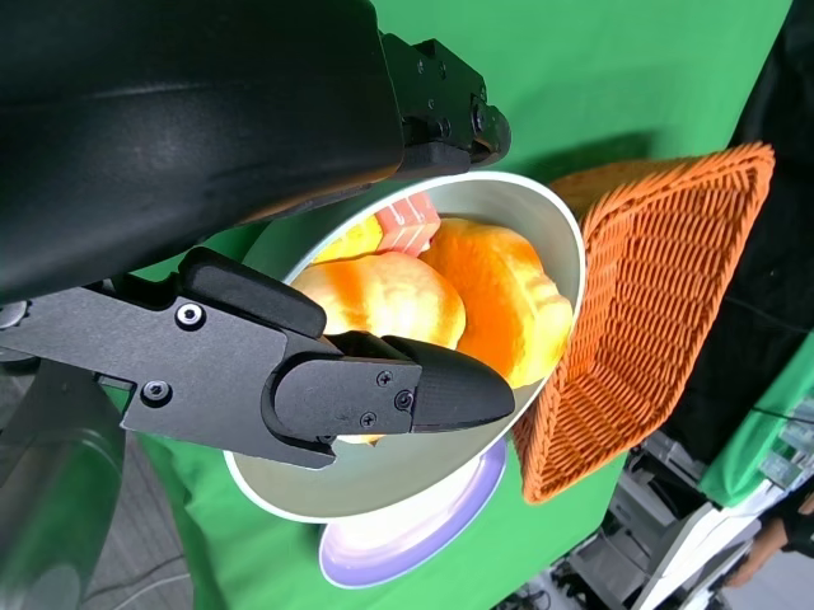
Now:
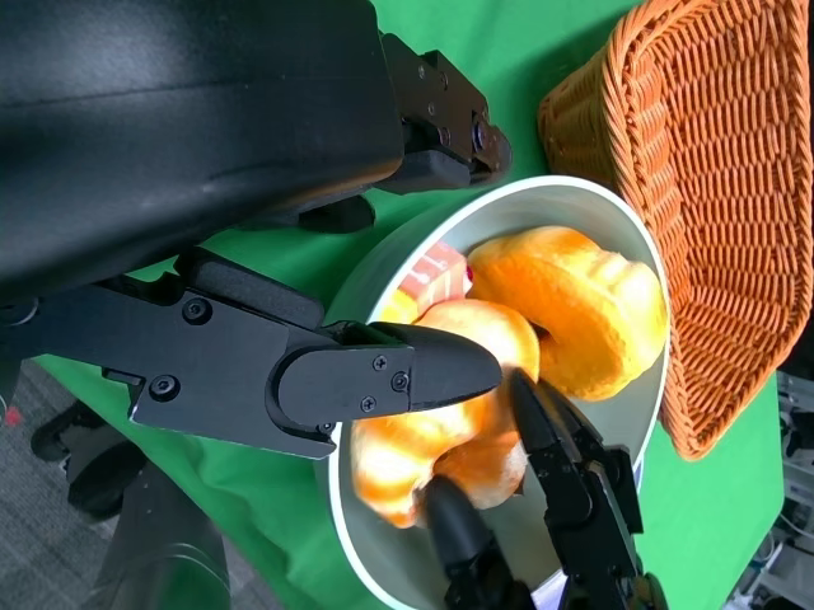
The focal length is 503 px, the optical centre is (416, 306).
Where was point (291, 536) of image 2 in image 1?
[199, 483]
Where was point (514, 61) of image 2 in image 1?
[521, 156]
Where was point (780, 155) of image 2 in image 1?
[697, 299]
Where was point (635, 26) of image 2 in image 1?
[615, 202]
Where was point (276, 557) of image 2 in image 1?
[180, 490]
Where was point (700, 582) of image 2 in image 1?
[509, 569]
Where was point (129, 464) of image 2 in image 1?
hidden
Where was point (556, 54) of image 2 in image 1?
[559, 157]
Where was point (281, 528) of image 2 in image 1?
[192, 474]
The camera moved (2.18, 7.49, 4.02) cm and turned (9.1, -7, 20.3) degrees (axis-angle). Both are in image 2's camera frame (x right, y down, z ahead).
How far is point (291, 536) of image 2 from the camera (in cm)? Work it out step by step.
Match in image 1: (199, 483)
Lens distortion: small
With the camera's turn undone = (199, 483) rotated by (-9.1, 7, -20.3) degrees = (344, 627)
Disparity in y = 627 − 536 = 91 px
Pixels from centre = 627 − 306 = 321 px
Depth = (focal length × move down − pixels from centre × move ahead) ÷ disparity = (503 × 7.49 − 321 × 4.02) ÷ 91 = (3767.47 − 1290.42) ÷ 91 = 2477.05 ÷ 91 = 27.2 cm
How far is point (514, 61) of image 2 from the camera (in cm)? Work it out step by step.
Match in image 1: (521, 156)
Lens distortion: small
With the camera's turn undone = (521, 156) rotated by (-9.1, 7, -20.3) degrees = (536, 198)
Disparity in y = 198 − 61 = 137 px
Pixels from centre = 198 − 306 = -108 px
Depth = (focal length × move down − pixels from centre × move ahead) ÷ disparity = (503 × 7.49 − (-108) × 4.02) ÷ 137 = (3767.47 − (-434.16)) ÷ 137 = 4201.63 ÷ 137 = 30.7 cm
